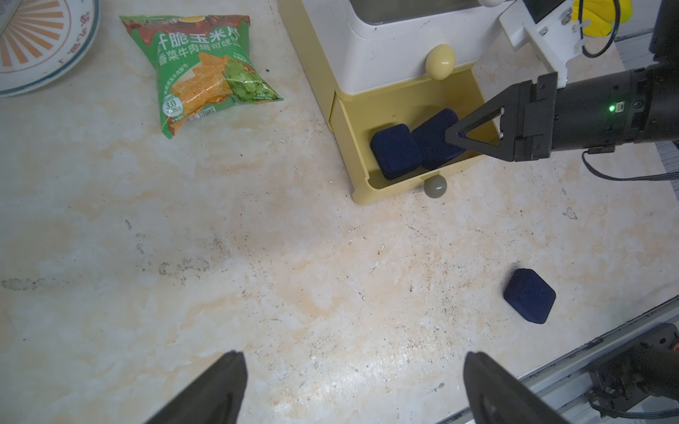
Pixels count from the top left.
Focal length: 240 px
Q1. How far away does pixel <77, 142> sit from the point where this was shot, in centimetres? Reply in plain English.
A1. Around 24.7 centimetres.

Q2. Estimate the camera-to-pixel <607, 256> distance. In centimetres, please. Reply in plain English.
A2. Close to 39.6 centimetres.

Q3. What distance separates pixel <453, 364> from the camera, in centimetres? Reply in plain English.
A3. 30.2 centimetres, roughly.

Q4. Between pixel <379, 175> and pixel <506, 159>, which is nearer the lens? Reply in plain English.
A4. Pretty sure it's pixel <506, 159>.

